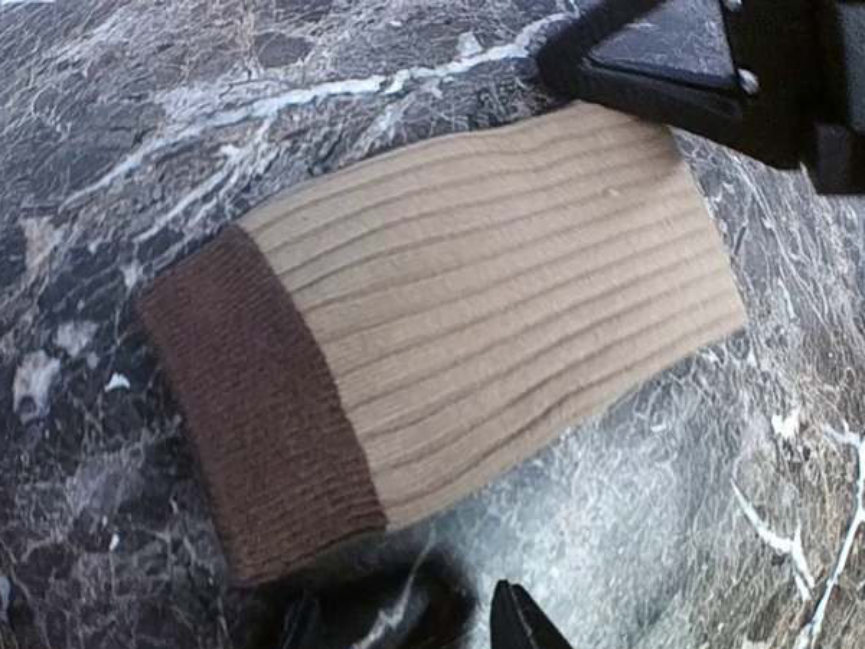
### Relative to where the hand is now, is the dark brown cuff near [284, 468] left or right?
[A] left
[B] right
[A] left

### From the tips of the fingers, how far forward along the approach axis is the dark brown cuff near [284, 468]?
12 millimeters

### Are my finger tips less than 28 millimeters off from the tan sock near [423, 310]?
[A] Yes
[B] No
[B] No

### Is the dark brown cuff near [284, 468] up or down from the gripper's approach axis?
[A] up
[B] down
[A] up

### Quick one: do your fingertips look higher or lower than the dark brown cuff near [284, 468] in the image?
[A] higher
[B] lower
[B] lower

